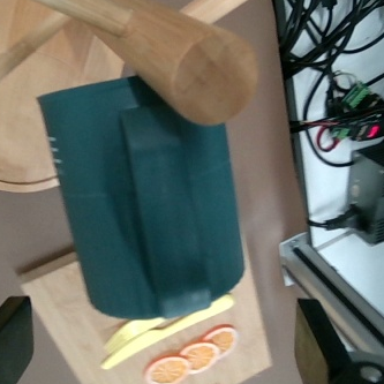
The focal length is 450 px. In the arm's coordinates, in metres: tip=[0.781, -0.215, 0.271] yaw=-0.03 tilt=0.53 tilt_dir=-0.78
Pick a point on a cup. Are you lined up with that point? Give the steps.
Cup: at (142, 209)
Going straight down, the gripper lands at: (56, 106)
Error right in the image ≈ -0.007 m (measured parallel to the ground, though from here the point appears right of the landing spot)
Error up in the image ≈ 0.056 m (measured parallel to the ground, though from here the point appears below the landing spot)
Image right, in the arm's axes = (cos(yaw), sin(yaw)) = (cos(-0.03), sin(-0.03)) = (1.000, -0.030)
Image up, in the arm's axes = (-sin(yaw), cos(yaw)) = (0.030, 1.000)
Move = error right × image right + error up × image up = -0.007 × (1.000, -0.030) + 0.056 × (0.030, 1.000) = (-0.005, 0.056) m
New position = tip + move = (0.781, -0.215) + (-0.005, 0.056) = (0.776, -0.159) m
Distance to move = √((-0.005)² + 0.056²) = 0.056 m
Lined up (within 0.02 m)? 0.056 ≥ 0.02, so no
